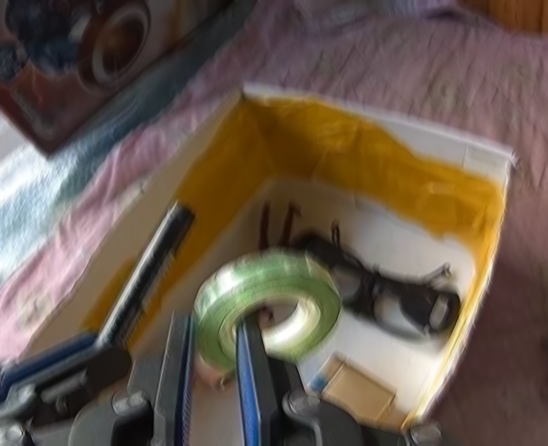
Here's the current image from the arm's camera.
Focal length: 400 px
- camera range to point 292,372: 0.094 m
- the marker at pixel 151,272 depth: 0.167 m
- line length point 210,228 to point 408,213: 0.176 m
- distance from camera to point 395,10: 0.552 m
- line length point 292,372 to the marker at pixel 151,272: 0.095 m
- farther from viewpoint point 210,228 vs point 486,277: Point 210,228
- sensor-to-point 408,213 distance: 0.331 m
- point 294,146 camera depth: 0.349 m
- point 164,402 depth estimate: 0.077 m
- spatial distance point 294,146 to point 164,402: 0.295 m
